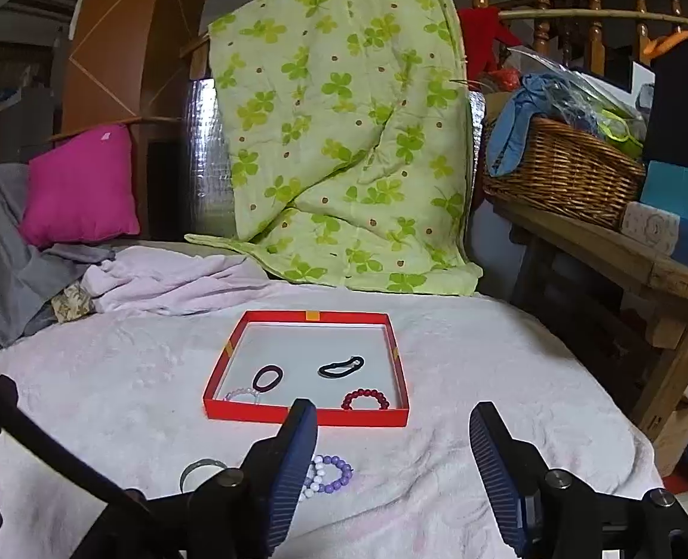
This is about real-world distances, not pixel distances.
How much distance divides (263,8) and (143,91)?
49.2 centimetres

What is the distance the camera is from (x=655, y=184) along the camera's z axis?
0.57 m

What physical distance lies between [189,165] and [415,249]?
2.794 feet

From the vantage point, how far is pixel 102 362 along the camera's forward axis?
52.9cm

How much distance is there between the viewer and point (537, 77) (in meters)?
0.68

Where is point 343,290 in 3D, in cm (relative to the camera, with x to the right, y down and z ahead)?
(-0.1, 2.7, 88.7)

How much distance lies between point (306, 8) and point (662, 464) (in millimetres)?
1839

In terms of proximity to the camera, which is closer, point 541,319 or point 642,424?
point 642,424

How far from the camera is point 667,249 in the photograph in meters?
0.52

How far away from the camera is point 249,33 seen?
3.335ft

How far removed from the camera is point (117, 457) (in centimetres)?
35.0

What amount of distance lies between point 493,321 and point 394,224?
425mm

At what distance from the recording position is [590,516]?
0.05m

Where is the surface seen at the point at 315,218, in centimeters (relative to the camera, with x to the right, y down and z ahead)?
(-8.9, -18.5, 109.8)

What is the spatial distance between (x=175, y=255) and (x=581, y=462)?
37.22 inches

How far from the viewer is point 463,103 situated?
3.334 feet

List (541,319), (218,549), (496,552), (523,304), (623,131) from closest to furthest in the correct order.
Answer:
1. (218,549)
2. (496,552)
3. (623,131)
4. (541,319)
5. (523,304)

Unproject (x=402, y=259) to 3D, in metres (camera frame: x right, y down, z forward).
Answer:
(0.164, -0.057, 1.018)

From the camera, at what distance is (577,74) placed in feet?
2.10

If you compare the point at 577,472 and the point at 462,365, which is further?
the point at 462,365

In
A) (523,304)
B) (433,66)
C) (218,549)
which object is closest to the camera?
(218,549)

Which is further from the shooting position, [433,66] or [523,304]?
[523,304]

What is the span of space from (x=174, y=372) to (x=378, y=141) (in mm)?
892
